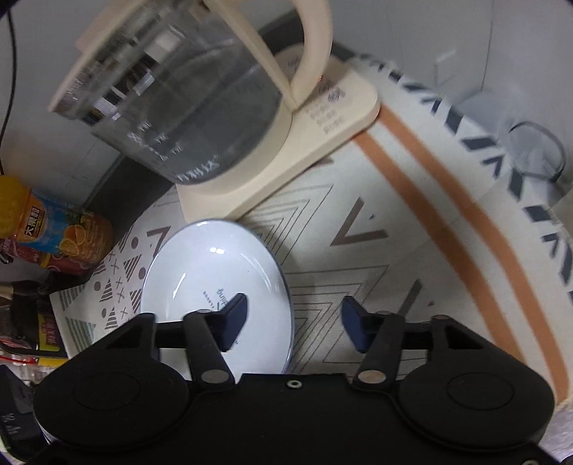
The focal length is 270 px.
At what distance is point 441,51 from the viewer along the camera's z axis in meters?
0.43

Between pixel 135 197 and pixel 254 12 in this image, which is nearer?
pixel 254 12

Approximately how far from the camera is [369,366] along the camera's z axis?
6.1 centimetres

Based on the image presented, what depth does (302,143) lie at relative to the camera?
21.5 centimetres

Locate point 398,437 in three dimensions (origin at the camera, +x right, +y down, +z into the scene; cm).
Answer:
(2.0, 3.8, 3.7)

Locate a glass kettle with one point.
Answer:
(186, 97)

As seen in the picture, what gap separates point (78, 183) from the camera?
303 mm

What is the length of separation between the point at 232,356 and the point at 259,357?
0.03 m

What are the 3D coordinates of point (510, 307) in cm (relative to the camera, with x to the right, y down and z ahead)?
(15.6, 5.2, 14.0)

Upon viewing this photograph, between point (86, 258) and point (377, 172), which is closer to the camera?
point (377, 172)

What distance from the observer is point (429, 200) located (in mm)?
185

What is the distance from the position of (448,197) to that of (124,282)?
37.9 cm

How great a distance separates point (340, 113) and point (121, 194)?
1.047 ft

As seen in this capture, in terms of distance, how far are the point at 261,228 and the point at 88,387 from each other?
0.20 meters

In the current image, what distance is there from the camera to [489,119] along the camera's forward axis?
546 mm

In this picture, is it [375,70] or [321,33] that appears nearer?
[321,33]

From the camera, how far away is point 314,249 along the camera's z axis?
0.694 feet

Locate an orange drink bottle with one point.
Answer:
(54, 229)

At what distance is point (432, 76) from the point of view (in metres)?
0.49
